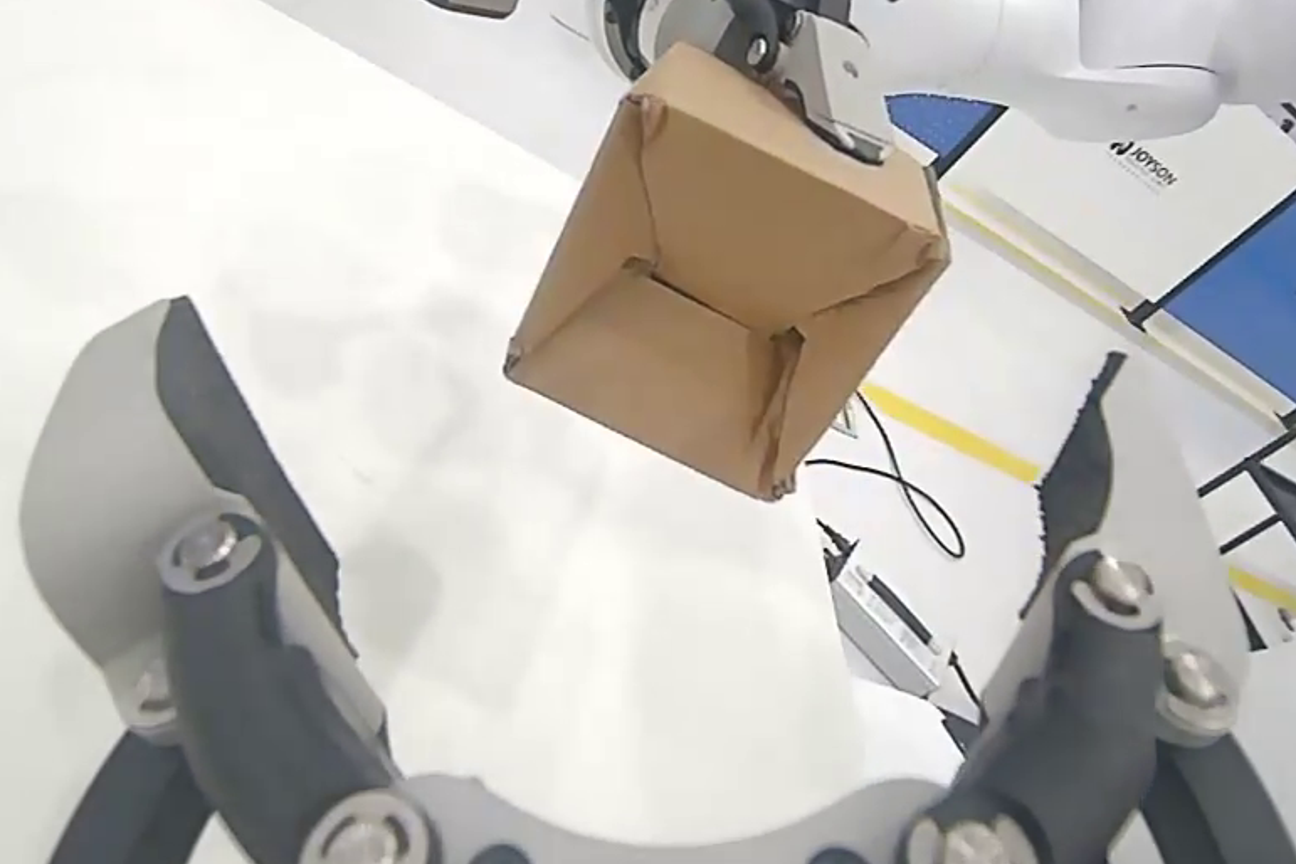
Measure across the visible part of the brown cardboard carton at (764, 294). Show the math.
Real size ≈ 7.7 cm
Edges: (575, 200), (882, 353)
Size in pixels = √((882 − 575)² + (353 − 200)²) = 343 px
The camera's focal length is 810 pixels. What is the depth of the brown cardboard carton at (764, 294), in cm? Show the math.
Distance from the camera = focal length × real size ÷ size in pixels = 810 × 7.7 ÷ 343 = 18.2 cm
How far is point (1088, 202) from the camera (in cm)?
366.9
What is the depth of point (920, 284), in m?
0.175
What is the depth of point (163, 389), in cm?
9.2
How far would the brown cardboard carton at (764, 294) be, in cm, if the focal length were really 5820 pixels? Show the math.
Distance from the camera = focal length × real size ÷ size in pixels = 5820 × 7.7 ÷ 343 = 130.7 cm
